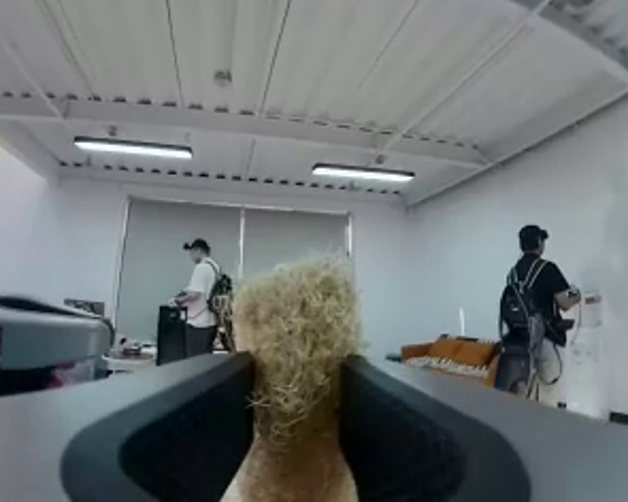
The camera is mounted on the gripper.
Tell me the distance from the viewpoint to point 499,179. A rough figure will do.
about 328 centimetres
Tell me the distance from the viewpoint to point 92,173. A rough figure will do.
about 384 centimetres
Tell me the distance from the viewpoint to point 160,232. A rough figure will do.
about 417 centimetres
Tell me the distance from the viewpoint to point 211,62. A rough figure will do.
about 193 centimetres
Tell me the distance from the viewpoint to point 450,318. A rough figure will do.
about 408 centimetres
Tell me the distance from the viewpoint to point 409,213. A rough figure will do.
about 501 centimetres
